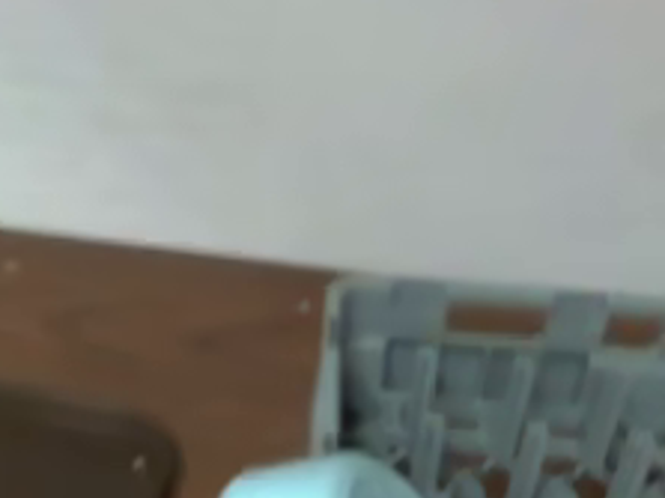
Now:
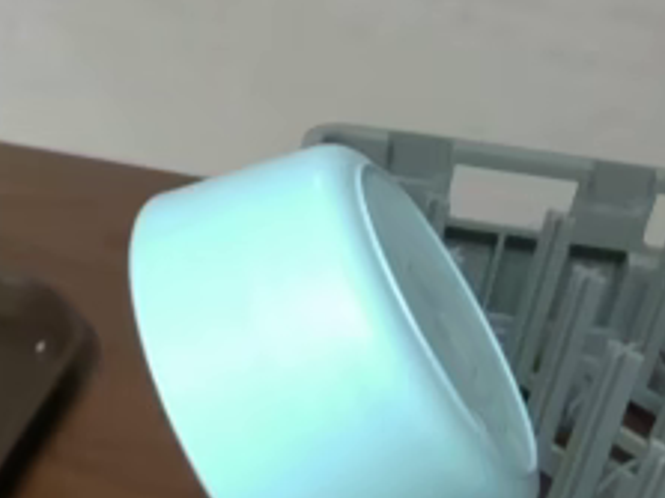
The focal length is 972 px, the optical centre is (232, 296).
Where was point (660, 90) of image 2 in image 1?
[628, 181]
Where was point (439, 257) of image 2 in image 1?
out of view
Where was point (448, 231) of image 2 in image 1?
[446, 344]
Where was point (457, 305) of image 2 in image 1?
out of view
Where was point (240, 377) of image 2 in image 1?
out of view
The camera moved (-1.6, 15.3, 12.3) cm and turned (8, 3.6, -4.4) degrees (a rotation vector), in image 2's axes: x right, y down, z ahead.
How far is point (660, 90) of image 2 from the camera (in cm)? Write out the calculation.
In image 1: (628, 181)
Lens distortion: small
Corrected for the turn = (628, 181) rotated by (-8, -3.6, 4.4) degrees = (559, 346)
Parallax in y = 346 − 90 = 256 px
Pixels from centre = 346 − 296 = 50 px
Depth = (focal length × move down − pixels from centre × move ahead) ÷ parallax = (972 × 15.3 − 50 × 12.3) ÷ 256 = (14871.6 − 615) ÷ 256 = 14256.6 ÷ 256 = 55.7 cm
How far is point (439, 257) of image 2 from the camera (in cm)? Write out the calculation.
In image 1: out of view, so can't triangulate
Depth ≈ 25.2 cm
